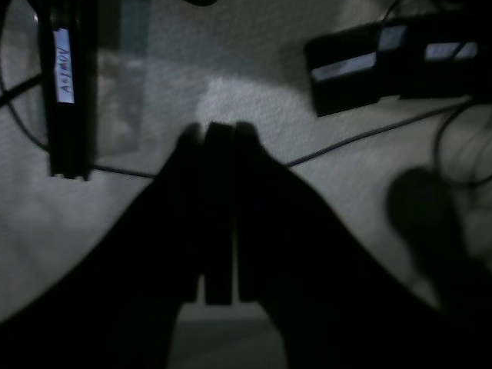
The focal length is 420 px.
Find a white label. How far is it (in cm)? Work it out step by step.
Location: (66, 65)
Edges: (59, 28), (65, 103)
Size in the image = √((65 - 59)² + (103 - 28)²) = 75 px
True size ≈ 8.3 cm
Depth = focal length × true size / size in the image = 420 × 8.3 / 75 = 46.5 cm
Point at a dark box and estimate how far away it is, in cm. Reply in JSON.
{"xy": [370, 65], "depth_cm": 56.5}
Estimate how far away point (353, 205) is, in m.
0.728
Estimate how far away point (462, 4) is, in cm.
51.2
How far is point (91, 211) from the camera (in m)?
0.622
